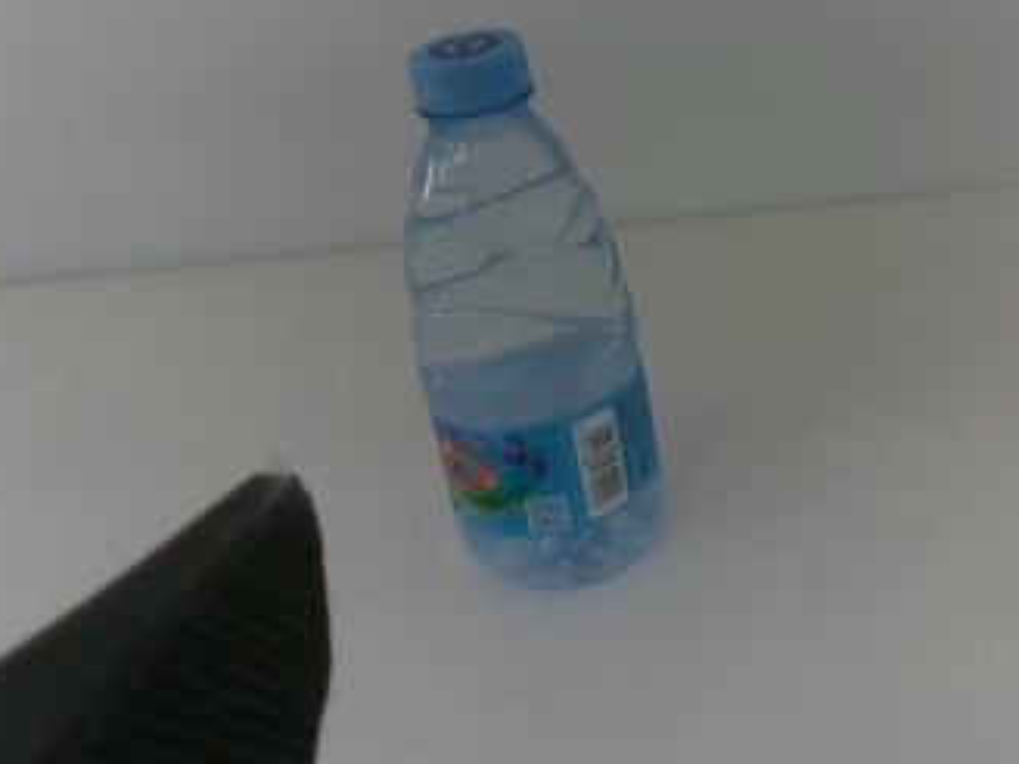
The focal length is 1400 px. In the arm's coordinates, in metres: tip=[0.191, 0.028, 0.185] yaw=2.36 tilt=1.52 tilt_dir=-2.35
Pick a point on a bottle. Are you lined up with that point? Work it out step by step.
Bottle: at (529, 355)
Spot straight below the gripper: below the picture
Error right in the picture: about -0.061 m
Error up in the picture: about 0.243 m
Picture right, in the arm's axes = (cos(yaw), sin(yaw)) = (cos(2.36), sin(2.36)) = (-0.710, 0.704)
Picture up, in the arm's axes = (-sin(yaw), cos(yaw)) = (-0.704, -0.710)
Move = error right * picture right + error up * picture up = -0.061 * (-0.710, 0.704) + 0.243 * (-0.704, -0.710) = (-0.128, -0.215) m
Target = tip + move = (0.191, 0.028) + (-0.128, -0.215) = (0.063, -0.187) m
Distance to move = sqrt((-0.128)^2 + (-0.215)^2) = 0.250 m
Lined up (within 0.02 m)? 0.250 >= 0.02, so no
